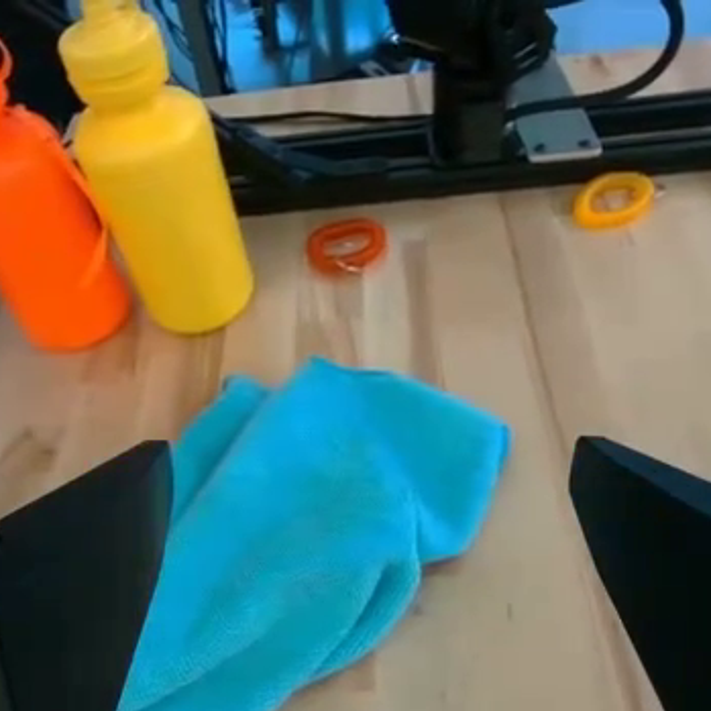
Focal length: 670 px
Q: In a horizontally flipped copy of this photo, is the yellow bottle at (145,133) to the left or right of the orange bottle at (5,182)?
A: Left
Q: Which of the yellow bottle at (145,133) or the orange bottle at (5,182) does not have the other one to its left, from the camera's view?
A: The orange bottle
